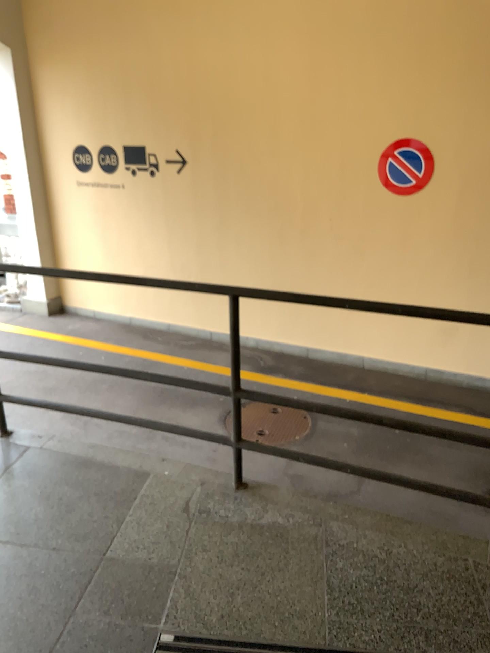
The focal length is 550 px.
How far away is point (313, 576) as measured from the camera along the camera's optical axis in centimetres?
195

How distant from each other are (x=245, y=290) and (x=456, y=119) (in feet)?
11.5

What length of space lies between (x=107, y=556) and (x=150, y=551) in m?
0.16

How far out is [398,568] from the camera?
6.50ft

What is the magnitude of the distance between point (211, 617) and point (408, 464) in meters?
2.68

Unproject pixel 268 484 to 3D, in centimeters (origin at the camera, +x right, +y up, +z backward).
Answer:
(11, -78, -259)

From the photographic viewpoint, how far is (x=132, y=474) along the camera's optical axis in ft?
8.34

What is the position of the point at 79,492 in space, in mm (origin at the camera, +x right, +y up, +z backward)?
(-727, -764, -2420)

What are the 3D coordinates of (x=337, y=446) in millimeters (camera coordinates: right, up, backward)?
(731, -1000, -4312)

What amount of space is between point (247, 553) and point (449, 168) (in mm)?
4137

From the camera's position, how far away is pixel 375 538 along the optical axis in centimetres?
212

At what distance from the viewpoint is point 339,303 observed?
6.45ft

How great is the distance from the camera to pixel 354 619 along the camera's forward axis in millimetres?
1783

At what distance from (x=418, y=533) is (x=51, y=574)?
1393 millimetres

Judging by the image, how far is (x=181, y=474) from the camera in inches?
101

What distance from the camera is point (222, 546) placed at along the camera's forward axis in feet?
6.93

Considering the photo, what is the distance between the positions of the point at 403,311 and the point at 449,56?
367cm

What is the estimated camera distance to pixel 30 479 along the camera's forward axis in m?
2.51
